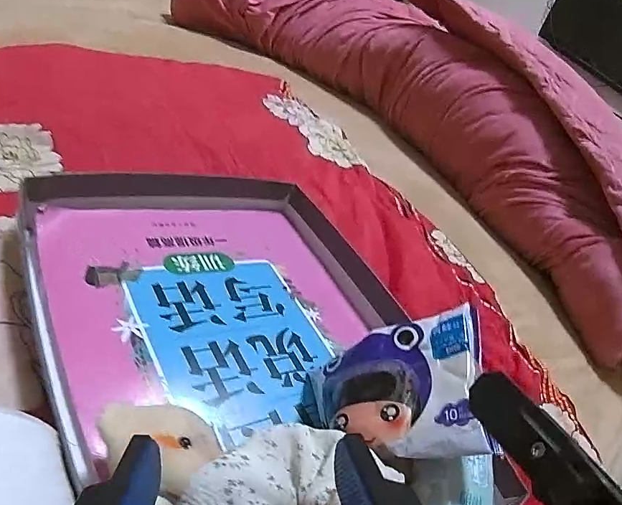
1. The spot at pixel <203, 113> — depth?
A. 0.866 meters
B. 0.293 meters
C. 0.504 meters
C
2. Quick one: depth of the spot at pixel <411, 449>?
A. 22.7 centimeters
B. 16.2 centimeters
B
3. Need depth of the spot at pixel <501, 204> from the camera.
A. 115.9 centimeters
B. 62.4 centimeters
B
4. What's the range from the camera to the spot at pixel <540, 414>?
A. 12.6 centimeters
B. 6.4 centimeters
A
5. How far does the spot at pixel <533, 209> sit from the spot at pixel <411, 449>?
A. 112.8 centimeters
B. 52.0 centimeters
B
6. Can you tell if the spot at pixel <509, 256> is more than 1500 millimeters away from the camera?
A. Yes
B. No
B
